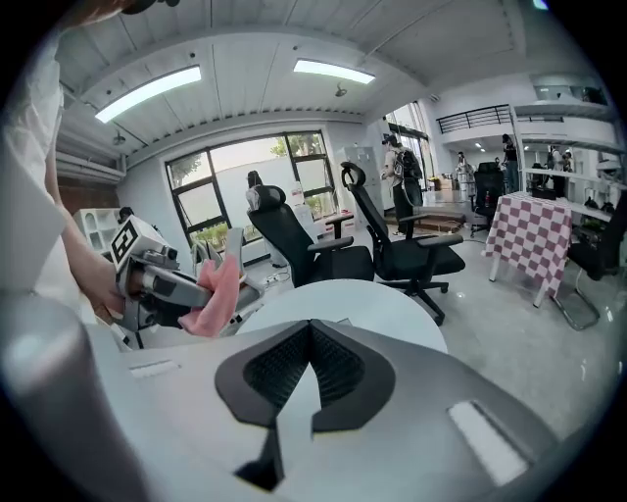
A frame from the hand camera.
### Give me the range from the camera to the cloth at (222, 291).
Around 0.16m

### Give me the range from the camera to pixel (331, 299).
Around 0.42m

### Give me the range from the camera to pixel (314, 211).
Around 3.55m

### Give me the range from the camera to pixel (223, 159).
Around 2.53m

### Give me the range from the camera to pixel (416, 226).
Around 2.55m

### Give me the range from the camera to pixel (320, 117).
Around 2.70m

